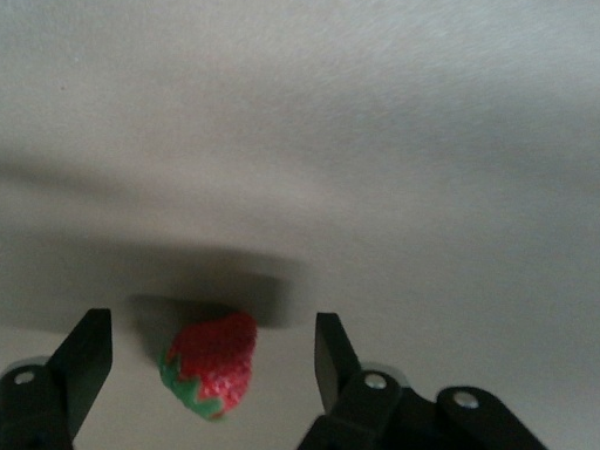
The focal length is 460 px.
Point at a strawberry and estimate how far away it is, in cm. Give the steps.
Location: (205, 368)
Endpoints: (178, 397), (254, 321)
Apparent size = √((254 - 178)² + (397 - 321)²) = 107 px
Physical size ≈ 3.5 cm
Depth = focal length · physical size / apparent size = 460 · 3.5 / 107 = 15.0 cm
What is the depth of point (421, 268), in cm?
16.6
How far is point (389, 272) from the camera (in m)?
0.165
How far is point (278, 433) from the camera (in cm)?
18.5
